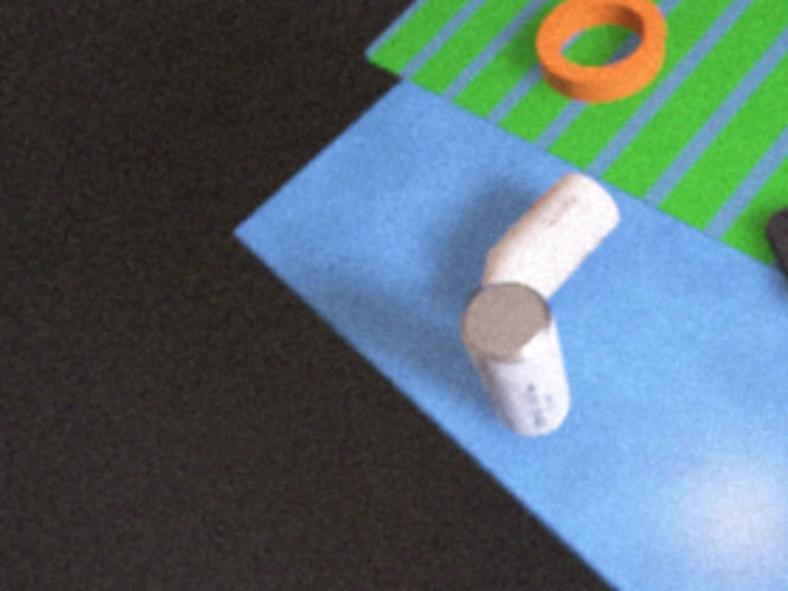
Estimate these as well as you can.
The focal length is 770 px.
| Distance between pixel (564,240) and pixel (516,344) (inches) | 5.9 in |
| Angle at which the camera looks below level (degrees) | 57° |
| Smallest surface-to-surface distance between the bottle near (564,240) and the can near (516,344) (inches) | 1.1 in |
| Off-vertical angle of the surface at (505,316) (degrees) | 90° |
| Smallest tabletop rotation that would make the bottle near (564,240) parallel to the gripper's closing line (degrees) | 46° |
